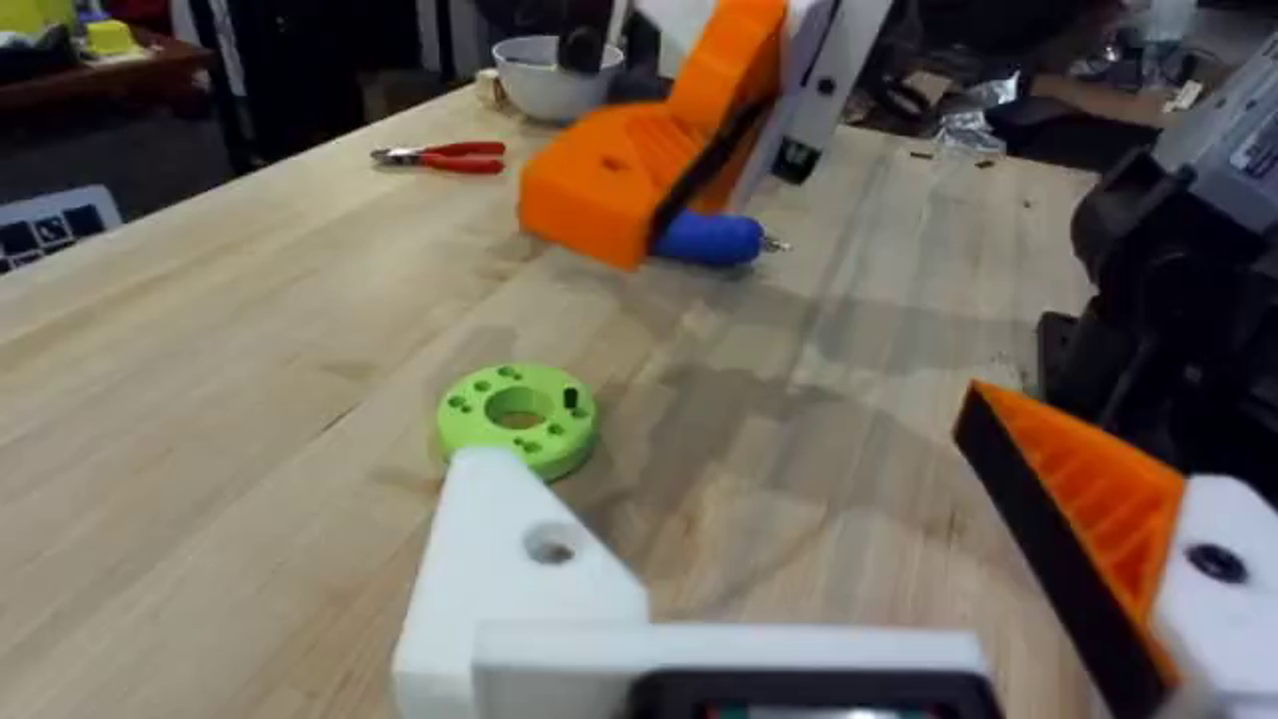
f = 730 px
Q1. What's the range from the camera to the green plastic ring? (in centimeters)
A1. Maybe 41.6 cm.

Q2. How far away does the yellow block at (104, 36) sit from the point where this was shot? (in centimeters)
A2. Depth: 131.2 cm.

